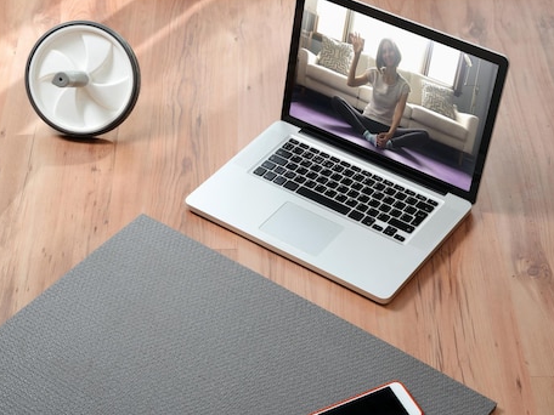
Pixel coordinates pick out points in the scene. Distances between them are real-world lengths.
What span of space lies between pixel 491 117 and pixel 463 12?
24.7 inches

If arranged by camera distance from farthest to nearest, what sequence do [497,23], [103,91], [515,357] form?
1. [497,23]
2. [103,91]
3. [515,357]

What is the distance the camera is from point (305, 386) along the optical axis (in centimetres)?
138

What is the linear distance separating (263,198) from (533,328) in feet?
1.50

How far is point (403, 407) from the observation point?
135 cm

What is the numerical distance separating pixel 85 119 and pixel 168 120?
0.15 metres

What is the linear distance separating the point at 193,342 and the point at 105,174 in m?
0.40

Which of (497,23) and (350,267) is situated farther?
(497,23)

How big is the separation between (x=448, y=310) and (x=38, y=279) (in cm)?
60

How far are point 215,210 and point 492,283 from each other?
0.43 m

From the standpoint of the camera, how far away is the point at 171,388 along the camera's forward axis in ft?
4.50

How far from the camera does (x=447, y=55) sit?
1.53 metres

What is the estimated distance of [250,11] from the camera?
6.83ft

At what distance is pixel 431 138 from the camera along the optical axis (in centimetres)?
159

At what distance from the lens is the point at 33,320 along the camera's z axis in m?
1.45

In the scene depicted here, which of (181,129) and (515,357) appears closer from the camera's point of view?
(515,357)

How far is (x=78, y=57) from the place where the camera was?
5.64 ft

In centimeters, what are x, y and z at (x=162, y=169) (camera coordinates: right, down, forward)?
(-19, -6, 172)

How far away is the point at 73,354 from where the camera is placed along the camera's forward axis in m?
1.41

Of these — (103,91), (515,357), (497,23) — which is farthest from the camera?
(497,23)

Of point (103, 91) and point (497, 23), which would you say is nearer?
point (103, 91)

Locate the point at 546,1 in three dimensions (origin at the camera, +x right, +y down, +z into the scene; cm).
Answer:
(54, -41, 210)

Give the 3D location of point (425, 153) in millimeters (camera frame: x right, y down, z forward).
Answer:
(229, -83, 1605)
